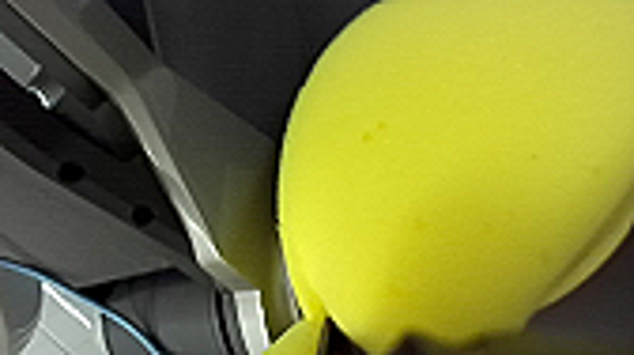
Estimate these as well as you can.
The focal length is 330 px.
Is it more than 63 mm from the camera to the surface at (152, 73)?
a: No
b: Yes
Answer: b
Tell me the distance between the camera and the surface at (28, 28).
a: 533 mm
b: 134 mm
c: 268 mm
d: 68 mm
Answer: b
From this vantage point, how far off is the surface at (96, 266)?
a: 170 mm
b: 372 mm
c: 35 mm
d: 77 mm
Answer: a
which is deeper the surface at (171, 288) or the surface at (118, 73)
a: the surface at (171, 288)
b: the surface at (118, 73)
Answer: a
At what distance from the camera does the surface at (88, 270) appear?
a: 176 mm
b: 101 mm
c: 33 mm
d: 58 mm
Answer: a
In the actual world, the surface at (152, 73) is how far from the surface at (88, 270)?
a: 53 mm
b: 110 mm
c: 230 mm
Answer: b
